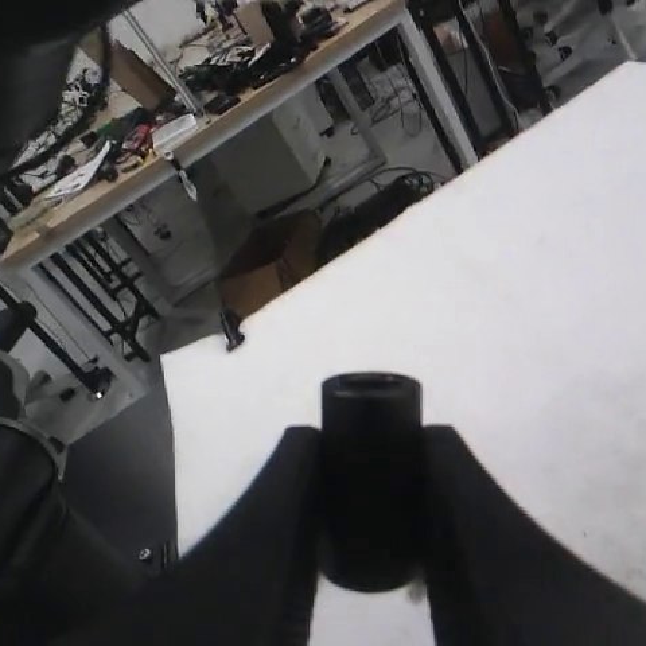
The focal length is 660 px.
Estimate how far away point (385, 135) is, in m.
3.152
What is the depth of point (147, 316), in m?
3.090
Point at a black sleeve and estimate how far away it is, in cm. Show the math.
Pixel: (372, 403)
Opposite edges: (371, 373), (374, 591)
Size in the image = sqrt((374 - 371)**2 + (591 - 373)**2) = 218 px
Real size ~ 3.5 cm
Depth = focal length * real size / size in the image = 660 * 3.5 / 218 = 10.6 cm
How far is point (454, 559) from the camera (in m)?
0.087
